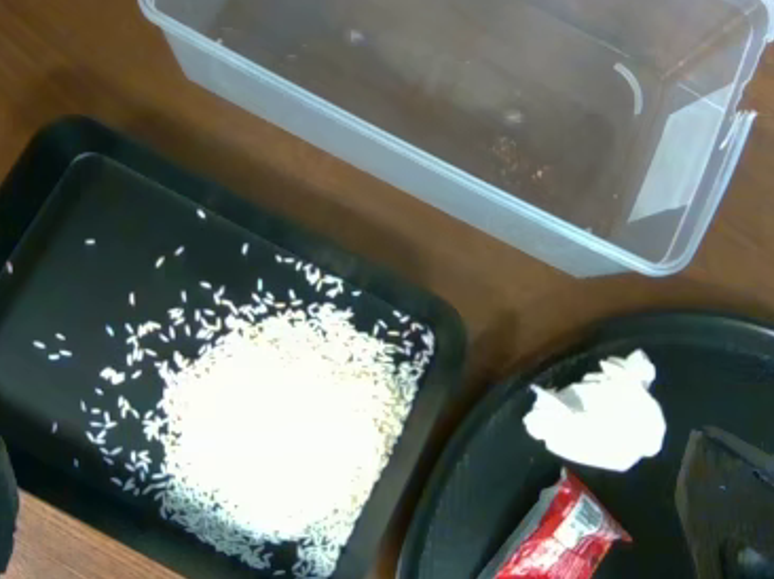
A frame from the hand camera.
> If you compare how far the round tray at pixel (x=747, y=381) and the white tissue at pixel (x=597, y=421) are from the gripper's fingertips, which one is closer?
The white tissue.
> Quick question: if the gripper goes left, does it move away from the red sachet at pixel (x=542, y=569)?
Yep.
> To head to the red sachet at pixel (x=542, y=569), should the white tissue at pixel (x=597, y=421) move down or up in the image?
Down.
